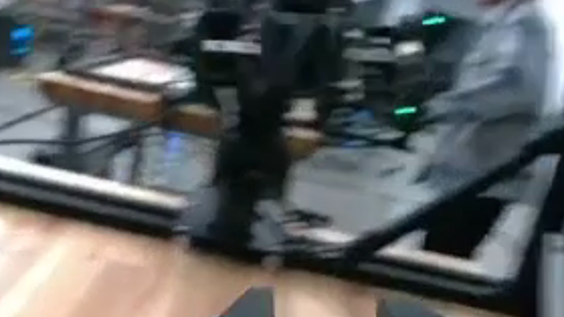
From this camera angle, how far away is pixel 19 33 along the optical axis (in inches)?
173.99

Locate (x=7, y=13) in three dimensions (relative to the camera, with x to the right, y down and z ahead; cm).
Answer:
(-183.4, -96.3, 440.4)

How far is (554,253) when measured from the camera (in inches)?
32.96

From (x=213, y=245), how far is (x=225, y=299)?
4.45 inches

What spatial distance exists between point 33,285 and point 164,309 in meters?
0.138

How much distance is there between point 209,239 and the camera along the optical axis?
828mm

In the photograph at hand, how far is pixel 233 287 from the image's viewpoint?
0.766 meters

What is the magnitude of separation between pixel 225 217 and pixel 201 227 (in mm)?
60

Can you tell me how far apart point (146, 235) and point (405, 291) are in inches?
14.00

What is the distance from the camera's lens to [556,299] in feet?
2.635

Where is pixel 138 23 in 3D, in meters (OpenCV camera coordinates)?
(-0.930, -0.867, 4.301)

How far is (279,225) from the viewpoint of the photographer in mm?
846

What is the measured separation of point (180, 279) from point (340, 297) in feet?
0.663

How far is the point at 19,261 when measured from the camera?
70.9 centimetres

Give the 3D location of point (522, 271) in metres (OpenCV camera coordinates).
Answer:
(0.322, 0.153, 0.873)

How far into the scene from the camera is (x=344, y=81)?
2.075 ft

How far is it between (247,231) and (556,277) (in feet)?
1.292

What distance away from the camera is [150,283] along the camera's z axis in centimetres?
72.4
